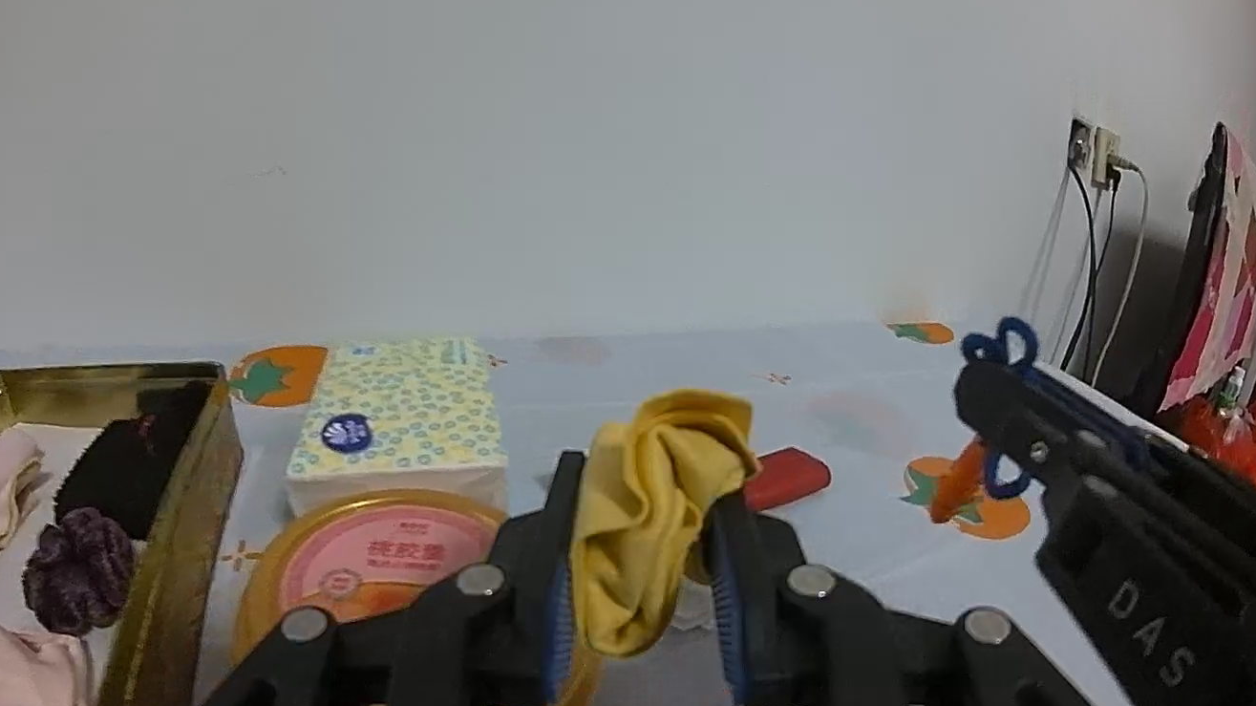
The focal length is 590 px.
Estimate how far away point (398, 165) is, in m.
0.38
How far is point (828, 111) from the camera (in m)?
0.48
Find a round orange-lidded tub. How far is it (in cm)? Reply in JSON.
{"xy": [363, 556], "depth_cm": 15.5}
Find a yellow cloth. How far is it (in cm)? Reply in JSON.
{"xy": [654, 474], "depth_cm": 9.8}
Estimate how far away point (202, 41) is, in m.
0.29
